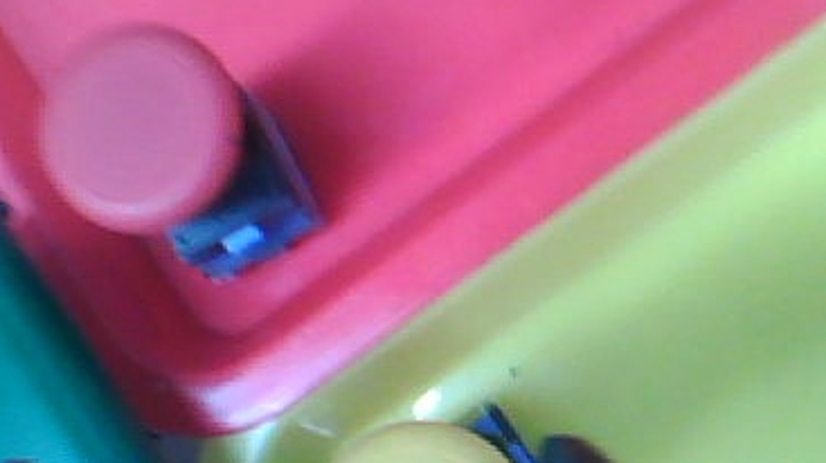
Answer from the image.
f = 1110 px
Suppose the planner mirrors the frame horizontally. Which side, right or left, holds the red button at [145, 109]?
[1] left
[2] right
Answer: [2]
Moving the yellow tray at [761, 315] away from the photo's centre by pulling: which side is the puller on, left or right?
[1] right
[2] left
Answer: [1]
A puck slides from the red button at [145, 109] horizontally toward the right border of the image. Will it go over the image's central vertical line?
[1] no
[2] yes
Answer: [2]
